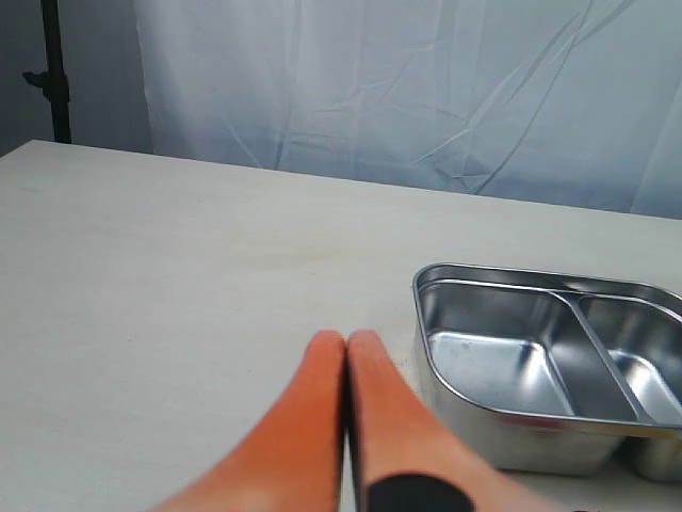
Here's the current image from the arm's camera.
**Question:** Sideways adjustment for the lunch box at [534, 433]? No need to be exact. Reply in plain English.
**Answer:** That's 108 millimetres right.

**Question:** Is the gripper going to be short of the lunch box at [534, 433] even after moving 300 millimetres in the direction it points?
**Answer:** Nope.

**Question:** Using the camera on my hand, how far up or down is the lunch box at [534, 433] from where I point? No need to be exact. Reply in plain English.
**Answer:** Go 138 millimetres down.

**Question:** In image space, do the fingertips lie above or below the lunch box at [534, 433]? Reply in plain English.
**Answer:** The fingertips appear above the lunch box at [534, 433] in the picture.

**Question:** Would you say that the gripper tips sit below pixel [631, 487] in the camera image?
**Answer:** Nope.

